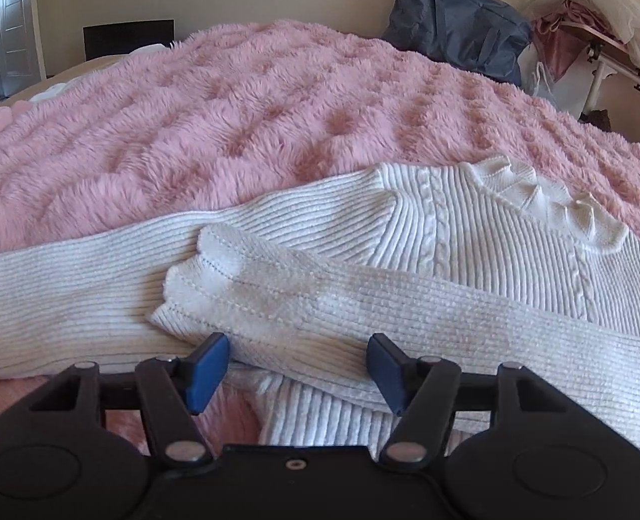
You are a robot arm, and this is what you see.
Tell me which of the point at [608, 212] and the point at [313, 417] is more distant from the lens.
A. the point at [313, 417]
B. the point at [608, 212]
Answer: B
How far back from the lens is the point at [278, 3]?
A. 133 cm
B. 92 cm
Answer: A
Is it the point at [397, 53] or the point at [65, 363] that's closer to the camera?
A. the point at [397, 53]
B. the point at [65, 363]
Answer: B
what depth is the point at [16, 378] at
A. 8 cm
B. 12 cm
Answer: B
